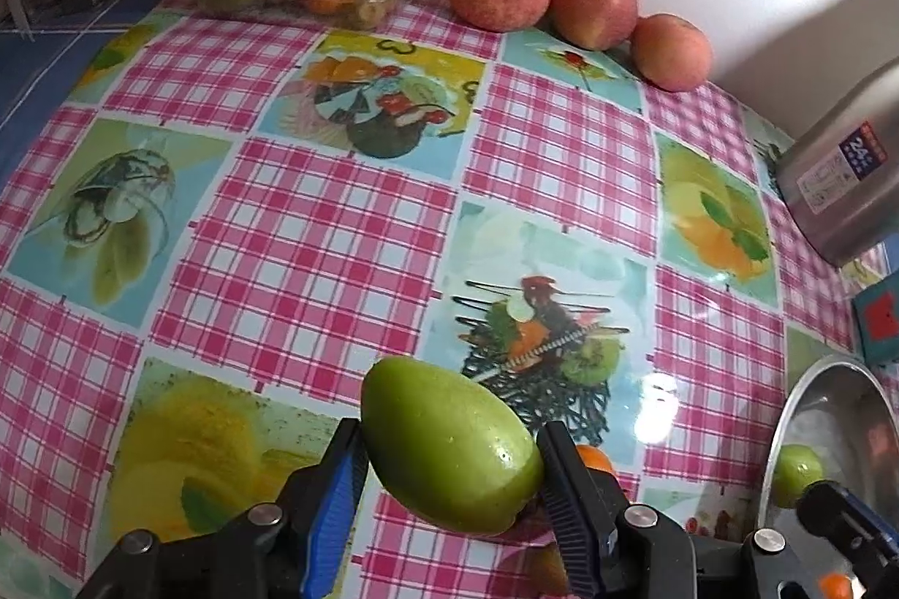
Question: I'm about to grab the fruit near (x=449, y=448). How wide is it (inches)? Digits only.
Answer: 1.4

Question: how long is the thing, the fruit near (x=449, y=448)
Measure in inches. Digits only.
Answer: 1.9

